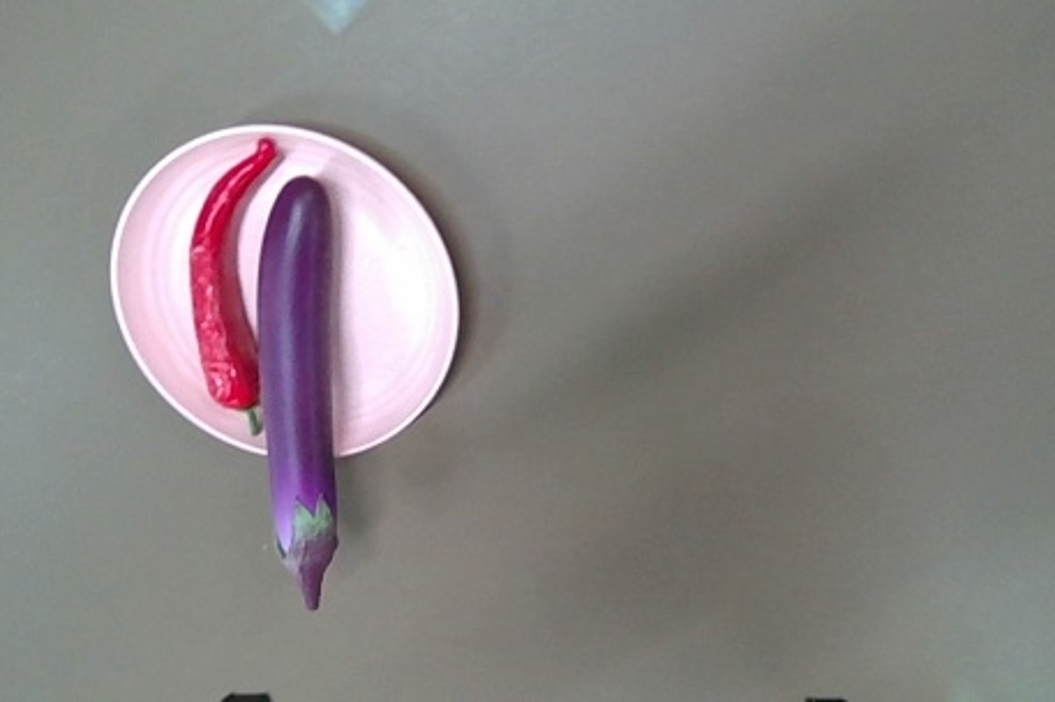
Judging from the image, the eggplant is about 23 centimetres long.
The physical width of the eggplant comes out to 4 centimetres.
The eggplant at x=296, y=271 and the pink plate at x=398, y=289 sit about 6 centimetres from each other.
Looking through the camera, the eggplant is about 48 centimetres away.
